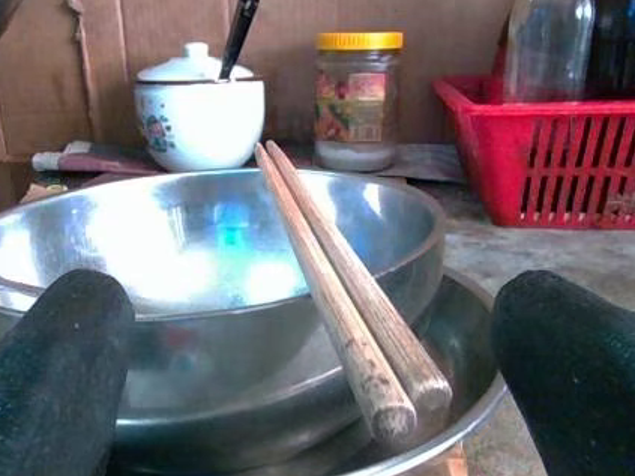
The camera depth at the surface at (469, 299) is 21 centimeters.
The surface at (306, 209) lies at roughly 16 centimeters from the camera.
Looking through the camera, the surface at (29, 350) is about 7 centimeters away.
The surface at (153, 83) lies at roughly 51 centimeters from the camera.
Of the surface at (12, 244) and the surface at (391, 410), the one with the larger depth is the surface at (12, 244).
